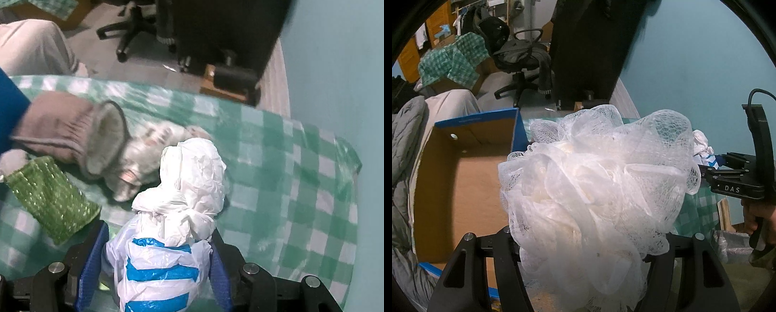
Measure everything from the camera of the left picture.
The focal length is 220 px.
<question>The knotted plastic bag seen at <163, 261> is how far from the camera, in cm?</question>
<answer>7.8 centimeters.</answer>
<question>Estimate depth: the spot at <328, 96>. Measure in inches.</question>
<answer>18.5 inches.</answer>
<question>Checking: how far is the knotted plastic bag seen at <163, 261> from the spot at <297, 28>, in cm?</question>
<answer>89.5 centimeters.</answer>
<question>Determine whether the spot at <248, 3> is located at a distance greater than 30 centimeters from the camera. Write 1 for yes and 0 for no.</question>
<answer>1</answer>
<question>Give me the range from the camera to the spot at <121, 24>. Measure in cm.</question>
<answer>126.6 centimeters.</answer>
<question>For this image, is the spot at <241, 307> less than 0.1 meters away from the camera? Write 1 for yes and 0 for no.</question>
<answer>1</answer>
